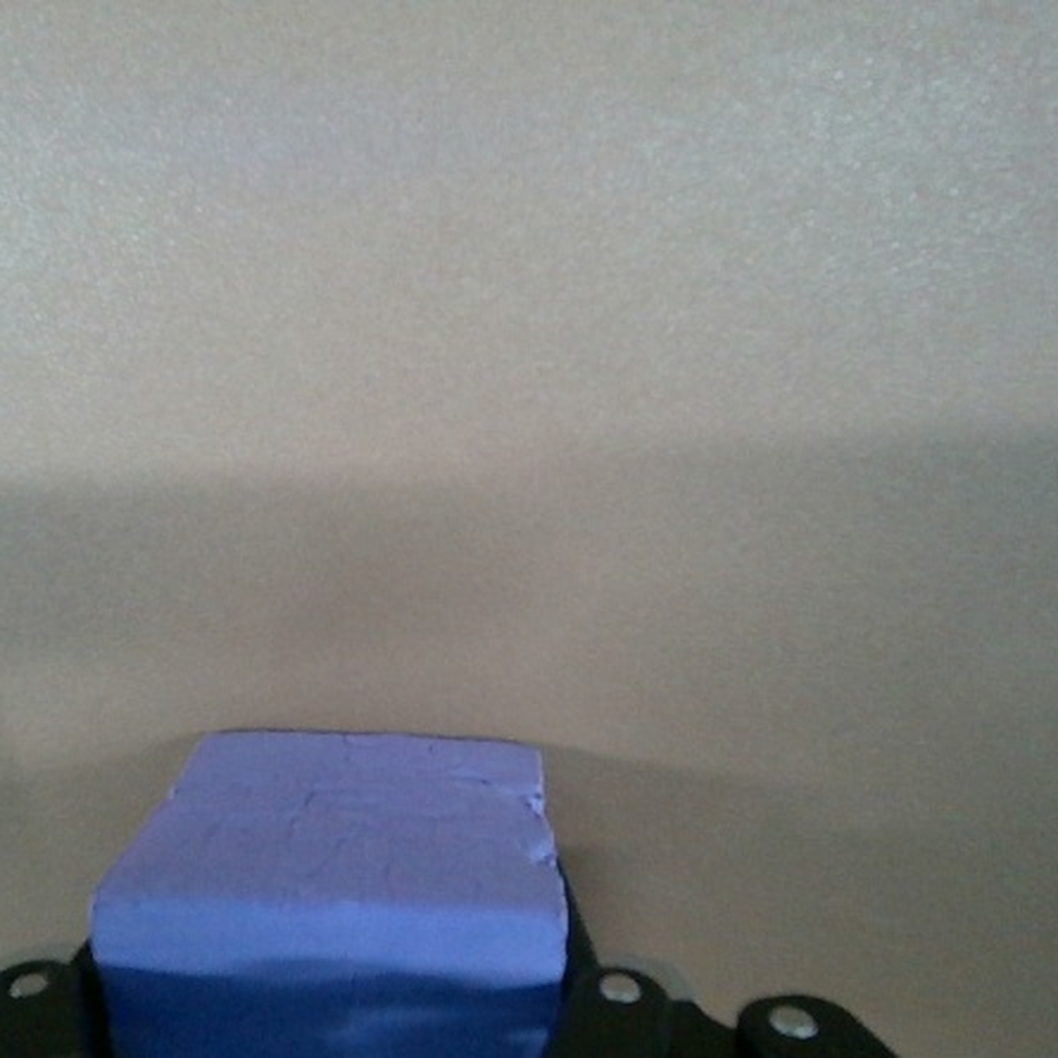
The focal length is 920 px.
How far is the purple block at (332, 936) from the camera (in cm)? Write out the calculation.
True span ≈ 5.8 cm
Edge pixels: (93, 936), (564, 936)
Span in pixels = 564 - 93 = 471 px
Depth = focal length × true span / span in pixels = 920 × 5.8 / 471 = 11.3 cm
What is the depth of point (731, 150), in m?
0.140
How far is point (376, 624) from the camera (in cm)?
16.2
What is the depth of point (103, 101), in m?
0.145
